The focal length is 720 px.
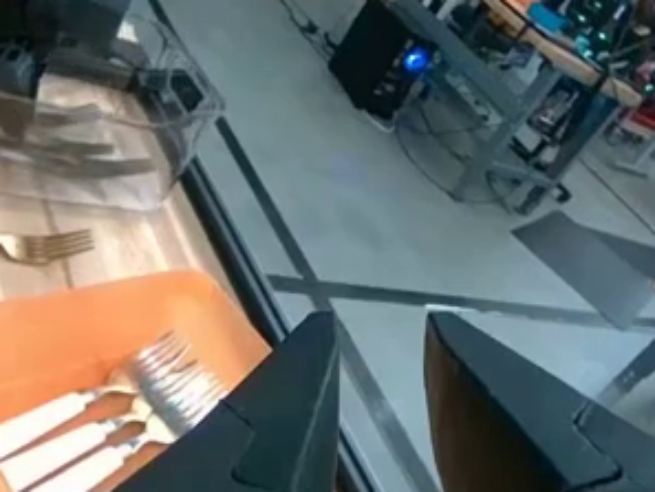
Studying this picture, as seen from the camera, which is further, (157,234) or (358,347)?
(358,347)

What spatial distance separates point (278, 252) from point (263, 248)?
0.058 meters

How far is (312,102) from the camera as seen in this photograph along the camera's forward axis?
370.8 centimetres

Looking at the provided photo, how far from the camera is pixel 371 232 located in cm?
292.2

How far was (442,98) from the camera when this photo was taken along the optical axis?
421.1 centimetres

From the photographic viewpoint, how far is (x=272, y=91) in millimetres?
3542

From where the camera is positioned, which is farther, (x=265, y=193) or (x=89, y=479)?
(x=265, y=193)

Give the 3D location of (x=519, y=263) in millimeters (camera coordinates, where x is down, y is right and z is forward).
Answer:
(82, 920, 3435)

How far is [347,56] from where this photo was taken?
4039 millimetres

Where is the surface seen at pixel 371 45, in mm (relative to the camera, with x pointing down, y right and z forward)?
(-1108, 243, 3921)

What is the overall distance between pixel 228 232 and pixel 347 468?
0.745ft

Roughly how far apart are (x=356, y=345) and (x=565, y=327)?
50.27 inches

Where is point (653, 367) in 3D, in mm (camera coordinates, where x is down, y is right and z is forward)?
(491, 1327, 2905)

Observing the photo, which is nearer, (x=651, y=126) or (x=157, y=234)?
(x=157, y=234)

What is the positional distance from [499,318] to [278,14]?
2.683 meters

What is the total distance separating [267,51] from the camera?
394.9 cm

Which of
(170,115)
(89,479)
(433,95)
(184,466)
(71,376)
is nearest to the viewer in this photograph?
(184,466)

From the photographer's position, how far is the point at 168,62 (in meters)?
0.739

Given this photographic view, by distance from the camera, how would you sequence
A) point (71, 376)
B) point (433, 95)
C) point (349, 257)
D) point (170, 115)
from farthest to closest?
1. point (433, 95)
2. point (349, 257)
3. point (170, 115)
4. point (71, 376)

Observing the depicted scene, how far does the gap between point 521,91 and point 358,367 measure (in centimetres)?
192.1

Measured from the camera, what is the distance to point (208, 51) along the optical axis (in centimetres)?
353.8

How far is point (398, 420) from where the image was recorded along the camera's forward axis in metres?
2.108

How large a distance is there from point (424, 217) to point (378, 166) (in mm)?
378
